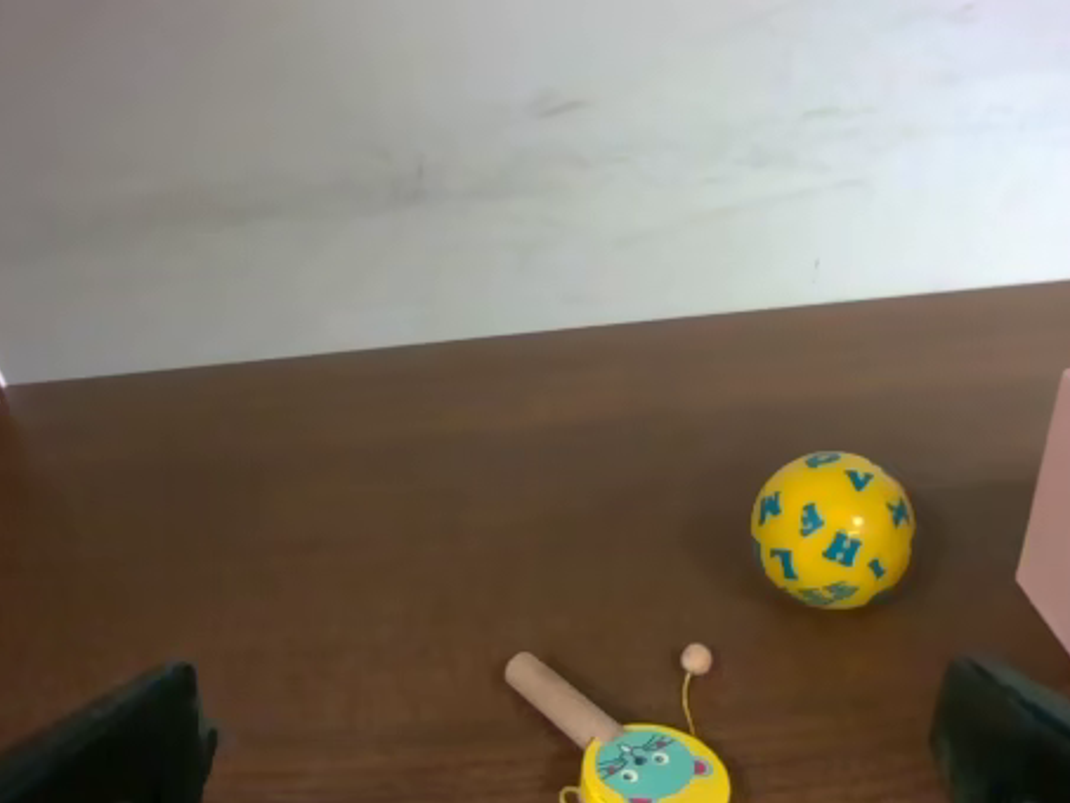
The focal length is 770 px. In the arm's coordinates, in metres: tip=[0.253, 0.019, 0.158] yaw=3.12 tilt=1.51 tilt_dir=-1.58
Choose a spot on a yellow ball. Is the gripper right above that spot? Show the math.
Yellow ball: at (830, 523)
Where the gripper would land: below the image
Error right in the image ≈ 0.089 m
Error up in the image ≈ 0.187 m
Image right, in the arm's axes = (cos(yaw), sin(yaw)) = (cos(3.12), sin(3.12)) = (-1.000, 0.022)
Image up, in the arm's axes = (-sin(yaw), cos(yaw)) = (-0.022, -1.000)
Move = error right × image right + error up × image up = 0.089 × (-1.000, 0.022) + 0.187 × (-0.022, -1.000) = (-0.093, -0.185) m
Goal = tip + move = (0.253, 0.019) + (-0.093, -0.185) = (0.160, -0.166) m
Distance to move = √((-0.093)² + (-0.185)²) = 0.207 m
Lined up (within 0.02 m)? 0.207 ≥ 0.02, so no
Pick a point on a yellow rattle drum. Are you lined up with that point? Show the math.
Yellow rattle drum: at (653, 790)
Where the gripper would land: below the image
Error right in the image ≈ 0.007 m
Error up in the image ≈ 0.093 m
Image right, in the arm's axes = (cos(yaw), sin(yaw)) = (cos(3.12), sin(3.12)) = (-1.000, 0.022)
Image up, in the arm's axes = (-sin(yaw), cos(yaw)) = (-0.022, -1.000)
Move = error right × image right + error up × image up = 0.007 × (-1.000, 0.022) + 0.093 × (-0.022, -1.000) = (-0.009, -0.093) m
Goal = tip + move = (0.253, 0.019) + (-0.009, -0.093) = (0.244, -0.074) m
Distance to move = √((-0.009)² + (-0.093)²) = 0.093 m
Lined up (within 0.02 m)? 0.093 ≥ 0.02, so no
